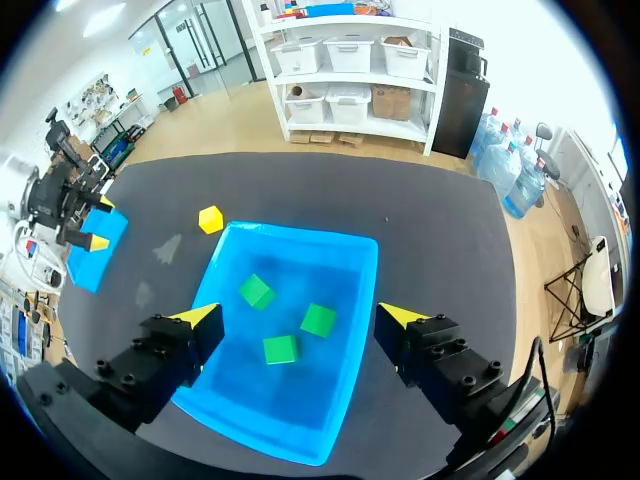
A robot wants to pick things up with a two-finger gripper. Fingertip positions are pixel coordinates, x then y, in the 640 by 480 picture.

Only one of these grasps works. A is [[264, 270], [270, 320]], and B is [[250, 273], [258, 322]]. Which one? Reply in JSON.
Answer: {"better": "A", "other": "blocked"}

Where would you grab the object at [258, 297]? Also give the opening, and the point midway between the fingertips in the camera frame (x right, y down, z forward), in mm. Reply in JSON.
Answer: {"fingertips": [[261, 319], [271, 274]], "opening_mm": 61, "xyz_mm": [-52, 79, 254]}

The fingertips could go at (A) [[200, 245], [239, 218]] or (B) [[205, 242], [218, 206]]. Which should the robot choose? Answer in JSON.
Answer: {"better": "B", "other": "slips"}

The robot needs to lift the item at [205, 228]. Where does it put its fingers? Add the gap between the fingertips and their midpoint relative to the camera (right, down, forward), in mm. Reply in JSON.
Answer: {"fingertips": [[204, 239], [222, 209]], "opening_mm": 61, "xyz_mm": [-157, -17, 330]}

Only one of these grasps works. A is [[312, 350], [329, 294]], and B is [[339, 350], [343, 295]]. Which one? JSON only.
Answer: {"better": "A", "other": "slips"}

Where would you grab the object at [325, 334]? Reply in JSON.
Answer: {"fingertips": [[320, 350], [321, 296]]}

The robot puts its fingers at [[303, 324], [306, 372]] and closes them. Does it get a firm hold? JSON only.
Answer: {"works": false, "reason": "blocked"}

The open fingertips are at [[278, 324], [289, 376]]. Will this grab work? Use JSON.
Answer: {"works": true}

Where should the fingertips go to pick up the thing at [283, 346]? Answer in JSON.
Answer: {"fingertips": [[263, 327], [312, 372]]}

